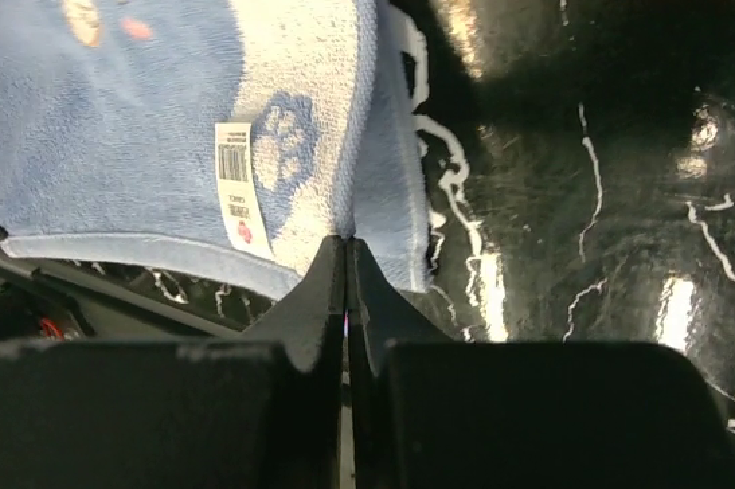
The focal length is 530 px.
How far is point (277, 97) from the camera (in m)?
0.181
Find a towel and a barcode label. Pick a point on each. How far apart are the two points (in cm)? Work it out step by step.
Towel: pixel (141, 0), depth ≈ 19.7 cm
Barcode label: pixel (231, 155), depth ≈ 20.2 cm
Difference in the image plane ≈ 6.7 cm
Depth difference = 20.2 − 19.7 = 0.5 cm
Straight-line distance = √(difference in the image plane² + depth difference²) = √(6.7² + 0.5²) = 6.7 cm
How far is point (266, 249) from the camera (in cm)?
21.3
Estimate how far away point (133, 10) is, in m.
0.201
